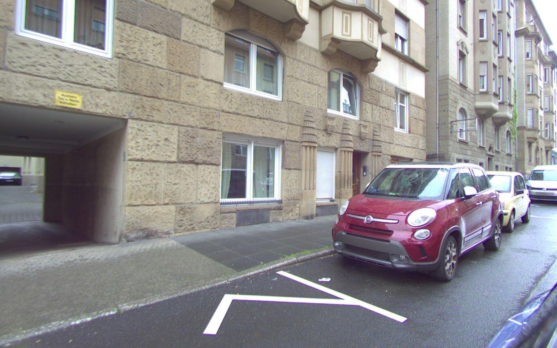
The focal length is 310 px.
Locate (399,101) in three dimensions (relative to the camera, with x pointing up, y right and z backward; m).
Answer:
(3.04, 5.25, -13.46)

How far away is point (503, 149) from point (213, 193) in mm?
25004

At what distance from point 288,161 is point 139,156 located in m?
3.99

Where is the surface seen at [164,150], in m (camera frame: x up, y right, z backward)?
(0.47, -2.34, -6.23)

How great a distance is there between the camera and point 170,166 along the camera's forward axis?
6.32 metres

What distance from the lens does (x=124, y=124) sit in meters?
6.04

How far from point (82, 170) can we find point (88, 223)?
6.24ft

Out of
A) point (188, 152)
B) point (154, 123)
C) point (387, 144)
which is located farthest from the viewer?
point (387, 144)

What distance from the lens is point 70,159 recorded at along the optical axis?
35.9ft

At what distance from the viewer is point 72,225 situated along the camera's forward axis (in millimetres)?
10344

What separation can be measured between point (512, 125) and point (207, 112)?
28090 mm

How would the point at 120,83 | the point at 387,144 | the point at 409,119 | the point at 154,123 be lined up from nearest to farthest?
the point at 120,83 < the point at 154,123 < the point at 387,144 < the point at 409,119

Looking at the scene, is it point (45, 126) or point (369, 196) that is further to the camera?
point (45, 126)

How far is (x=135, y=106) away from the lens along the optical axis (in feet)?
19.2

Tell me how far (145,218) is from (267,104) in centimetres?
405

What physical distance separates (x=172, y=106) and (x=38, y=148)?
374 inches

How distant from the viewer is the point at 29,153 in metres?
12.0

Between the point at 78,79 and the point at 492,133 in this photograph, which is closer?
the point at 78,79

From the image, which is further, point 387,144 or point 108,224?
point 387,144

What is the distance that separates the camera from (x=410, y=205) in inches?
172

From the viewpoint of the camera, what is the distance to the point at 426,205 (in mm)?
4331

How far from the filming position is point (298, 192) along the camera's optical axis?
29.0ft

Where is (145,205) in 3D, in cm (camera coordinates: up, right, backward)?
(-60, -261, -600)
